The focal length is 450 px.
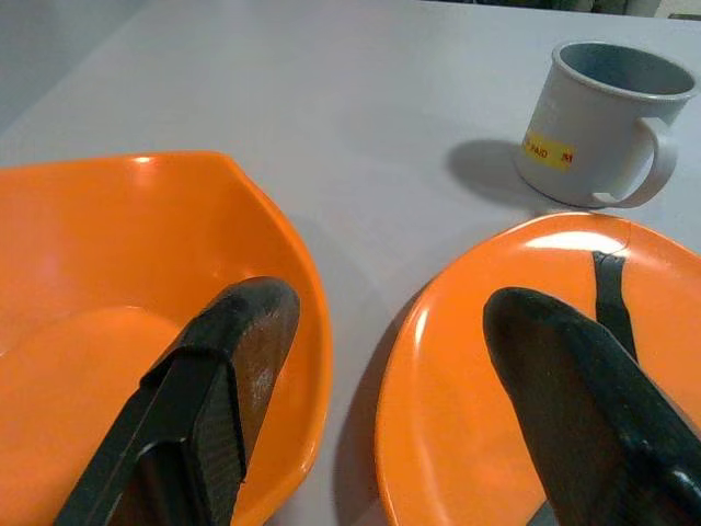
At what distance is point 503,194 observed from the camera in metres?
0.296

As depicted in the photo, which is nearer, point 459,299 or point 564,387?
point 564,387

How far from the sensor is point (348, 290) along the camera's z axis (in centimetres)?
23.0

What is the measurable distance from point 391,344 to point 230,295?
132 mm

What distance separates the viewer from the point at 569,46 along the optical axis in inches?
10.87

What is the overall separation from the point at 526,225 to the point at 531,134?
79mm

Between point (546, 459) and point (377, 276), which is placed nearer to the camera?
point (546, 459)

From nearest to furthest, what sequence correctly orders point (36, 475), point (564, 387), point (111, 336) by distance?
1. point (564, 387)
2. point (36, 475)
3. point (111, 336)

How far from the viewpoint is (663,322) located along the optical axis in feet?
0.733

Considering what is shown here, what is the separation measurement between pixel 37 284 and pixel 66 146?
0.155 meters

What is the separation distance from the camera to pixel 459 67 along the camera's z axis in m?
0.440

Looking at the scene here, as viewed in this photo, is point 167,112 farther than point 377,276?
Yes

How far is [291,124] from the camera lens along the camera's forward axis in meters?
0.344

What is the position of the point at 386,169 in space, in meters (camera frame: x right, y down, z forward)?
(0.021, -0.065, 0.310)

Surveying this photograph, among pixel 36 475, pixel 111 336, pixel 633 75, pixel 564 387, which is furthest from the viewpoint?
pixel 633 75

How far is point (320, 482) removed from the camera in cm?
16.4

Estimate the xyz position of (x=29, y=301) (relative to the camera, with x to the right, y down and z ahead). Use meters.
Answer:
(-0.141, 0.017, 0.190)

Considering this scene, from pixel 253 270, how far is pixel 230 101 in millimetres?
224

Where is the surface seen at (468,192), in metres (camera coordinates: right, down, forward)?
(0.075, -0.047, 0.296)

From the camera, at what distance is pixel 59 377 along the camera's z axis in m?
0.181

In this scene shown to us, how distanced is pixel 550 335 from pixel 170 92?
1.237ft

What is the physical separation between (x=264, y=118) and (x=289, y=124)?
0.069 ft

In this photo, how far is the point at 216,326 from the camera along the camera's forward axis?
2.86 inches
